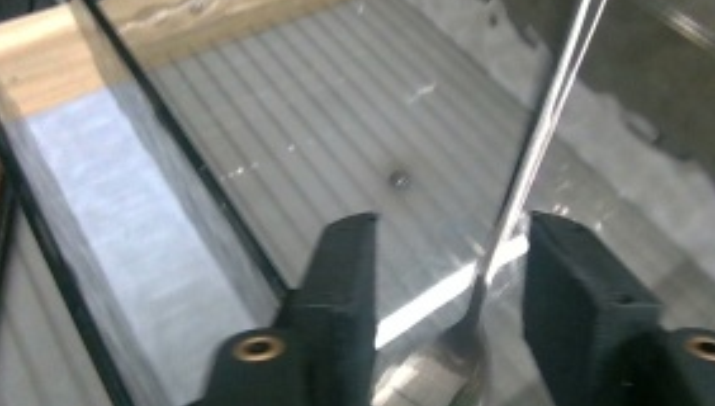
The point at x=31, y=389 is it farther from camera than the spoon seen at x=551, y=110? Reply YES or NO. NO.
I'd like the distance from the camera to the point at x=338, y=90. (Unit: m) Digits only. 0.252
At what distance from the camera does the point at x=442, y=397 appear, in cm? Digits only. 17.4
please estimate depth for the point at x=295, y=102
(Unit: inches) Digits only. 9.7
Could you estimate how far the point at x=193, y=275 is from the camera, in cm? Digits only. 19.8
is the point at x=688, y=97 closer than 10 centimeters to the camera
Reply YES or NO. NO.
